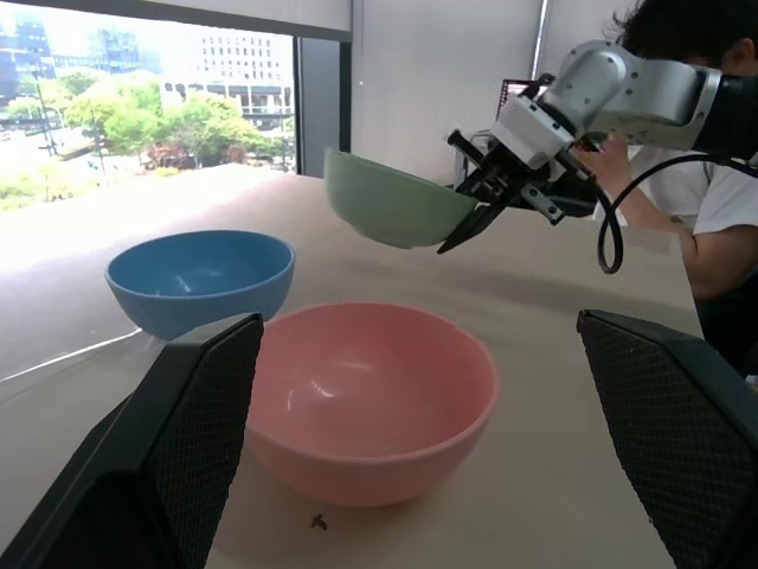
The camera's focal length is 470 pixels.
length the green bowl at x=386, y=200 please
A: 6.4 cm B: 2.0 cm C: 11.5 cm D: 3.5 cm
C: 11.5 cm
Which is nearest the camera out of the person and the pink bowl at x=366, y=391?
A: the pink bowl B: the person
A: the pink bowl
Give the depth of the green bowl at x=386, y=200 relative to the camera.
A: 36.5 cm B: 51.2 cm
A: 36.5 cm
